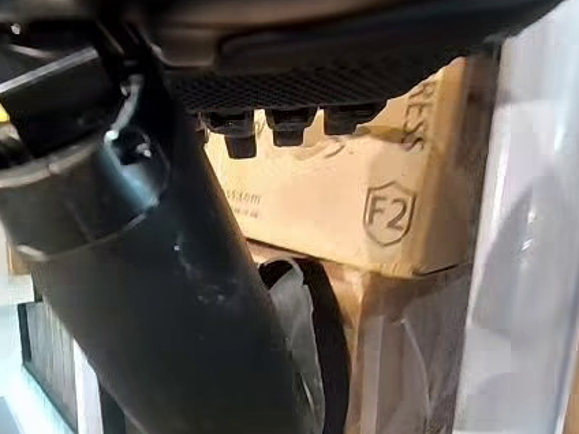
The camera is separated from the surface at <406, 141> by 20.0 cm.
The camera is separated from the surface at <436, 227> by 21.5 cm.
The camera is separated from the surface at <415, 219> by 20.3 cm.
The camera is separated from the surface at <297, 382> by 8.8 cm.
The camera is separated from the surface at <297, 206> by 24.2 cm.
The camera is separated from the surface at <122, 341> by 6.5 cm.
